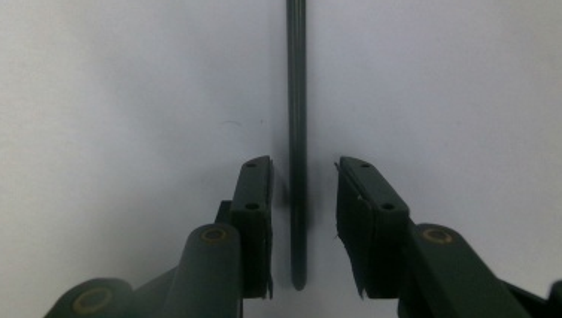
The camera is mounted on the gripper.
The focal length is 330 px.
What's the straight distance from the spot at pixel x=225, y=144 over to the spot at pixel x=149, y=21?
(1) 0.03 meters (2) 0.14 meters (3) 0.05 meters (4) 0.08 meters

3

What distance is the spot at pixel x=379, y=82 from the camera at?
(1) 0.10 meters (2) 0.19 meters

1

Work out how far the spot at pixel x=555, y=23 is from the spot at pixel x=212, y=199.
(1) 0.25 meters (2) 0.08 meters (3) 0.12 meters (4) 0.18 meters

3

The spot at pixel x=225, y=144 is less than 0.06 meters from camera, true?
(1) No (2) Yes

1

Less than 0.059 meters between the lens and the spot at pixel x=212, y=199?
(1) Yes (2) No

2

